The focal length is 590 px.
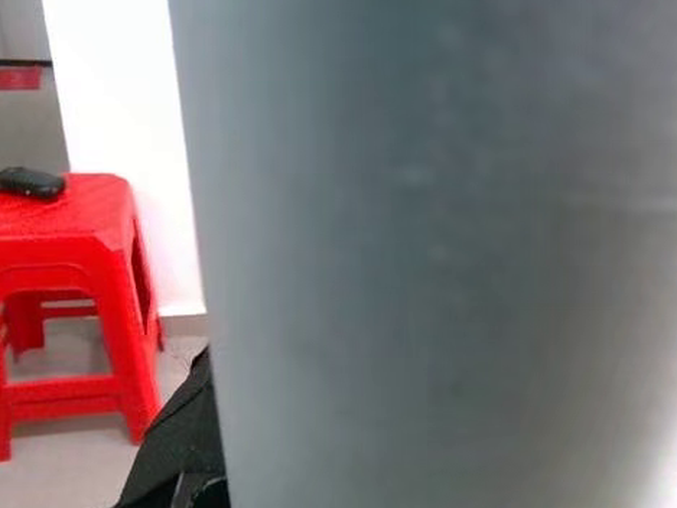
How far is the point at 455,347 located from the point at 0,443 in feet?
4.01

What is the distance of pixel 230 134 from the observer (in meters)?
0.05

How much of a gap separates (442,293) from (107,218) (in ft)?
3.30

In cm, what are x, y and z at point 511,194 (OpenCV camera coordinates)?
(1.3, -0.5, 4.4)

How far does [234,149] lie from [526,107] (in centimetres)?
2.4

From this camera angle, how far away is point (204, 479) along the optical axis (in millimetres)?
64

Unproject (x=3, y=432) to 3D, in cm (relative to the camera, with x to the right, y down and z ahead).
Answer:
(-59.7, 31.8, 104.2)

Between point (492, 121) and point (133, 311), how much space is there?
1.06 metres

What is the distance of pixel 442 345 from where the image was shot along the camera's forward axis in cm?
5.0

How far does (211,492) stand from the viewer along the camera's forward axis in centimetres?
6.4

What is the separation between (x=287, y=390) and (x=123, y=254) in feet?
3.17

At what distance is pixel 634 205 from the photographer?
0.04 m

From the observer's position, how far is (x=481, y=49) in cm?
4.1

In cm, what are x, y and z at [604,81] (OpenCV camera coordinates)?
(1.9, -1.2, 4.1)

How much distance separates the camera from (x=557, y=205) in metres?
0.04

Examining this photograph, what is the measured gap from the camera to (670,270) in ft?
0.15

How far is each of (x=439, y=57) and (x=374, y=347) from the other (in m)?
0.03

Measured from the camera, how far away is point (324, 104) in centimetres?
4.4
